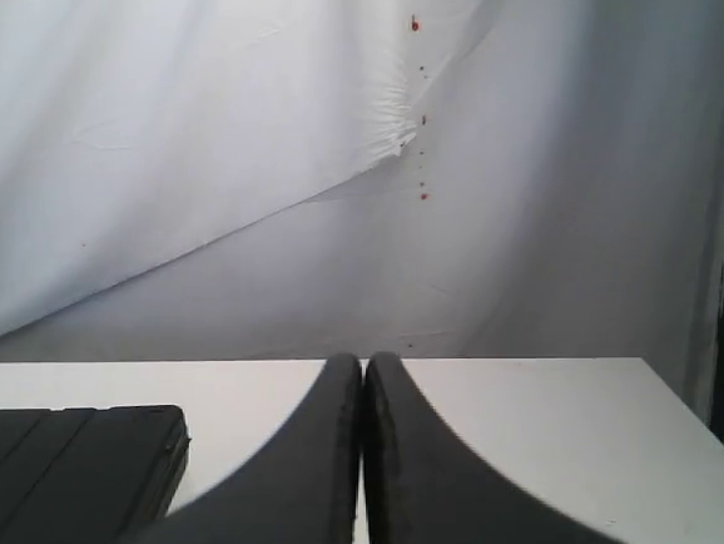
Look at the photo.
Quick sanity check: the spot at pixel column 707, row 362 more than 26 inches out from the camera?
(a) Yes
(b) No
a
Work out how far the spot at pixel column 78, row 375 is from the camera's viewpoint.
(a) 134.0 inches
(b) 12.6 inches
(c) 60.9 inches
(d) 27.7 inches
d
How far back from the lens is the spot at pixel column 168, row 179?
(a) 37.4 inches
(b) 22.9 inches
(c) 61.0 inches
a
